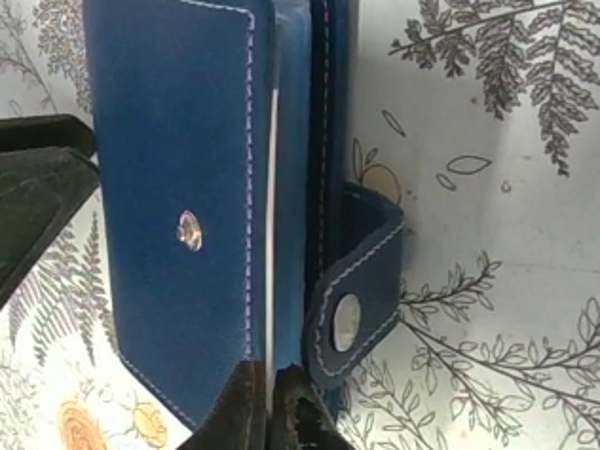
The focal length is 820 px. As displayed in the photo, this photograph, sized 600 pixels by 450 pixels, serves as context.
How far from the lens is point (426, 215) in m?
0.161

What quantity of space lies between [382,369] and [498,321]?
35mm

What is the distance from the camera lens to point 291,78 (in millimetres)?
142

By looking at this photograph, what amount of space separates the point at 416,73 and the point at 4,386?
10.50 inches

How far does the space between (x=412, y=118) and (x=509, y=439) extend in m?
0.065

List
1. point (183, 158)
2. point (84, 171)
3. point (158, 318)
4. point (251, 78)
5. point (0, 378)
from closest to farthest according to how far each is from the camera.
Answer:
point (251, 78)
point (183, 158)
point (158, 318)
point (84, 171)
point (0, 378)

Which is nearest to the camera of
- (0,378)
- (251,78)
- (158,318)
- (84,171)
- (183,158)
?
(251,78)

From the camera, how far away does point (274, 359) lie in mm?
154

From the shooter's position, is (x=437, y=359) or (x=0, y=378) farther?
(x=0, y=378)

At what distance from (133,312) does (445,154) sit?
8.5cm

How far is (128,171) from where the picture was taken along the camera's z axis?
183 millimetres

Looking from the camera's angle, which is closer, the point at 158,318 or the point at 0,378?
the point at 158,318

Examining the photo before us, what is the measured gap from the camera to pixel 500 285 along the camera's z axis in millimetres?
153

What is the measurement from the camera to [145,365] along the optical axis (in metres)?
0.197

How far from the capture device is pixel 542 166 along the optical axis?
0.461 ft

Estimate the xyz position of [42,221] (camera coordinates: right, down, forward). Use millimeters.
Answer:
(-67, -1, 214)

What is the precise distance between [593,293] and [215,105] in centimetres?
7.4

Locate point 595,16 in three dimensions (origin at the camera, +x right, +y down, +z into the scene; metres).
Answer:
(0.045, -0.032, 0.128)

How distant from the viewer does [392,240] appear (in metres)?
0.158

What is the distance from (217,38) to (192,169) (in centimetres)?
2.8

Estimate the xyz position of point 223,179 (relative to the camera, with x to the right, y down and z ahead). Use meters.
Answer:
(-0.014, -0.008, 0.153)

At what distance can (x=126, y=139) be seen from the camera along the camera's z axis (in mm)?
180

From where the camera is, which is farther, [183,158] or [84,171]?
[84,171]
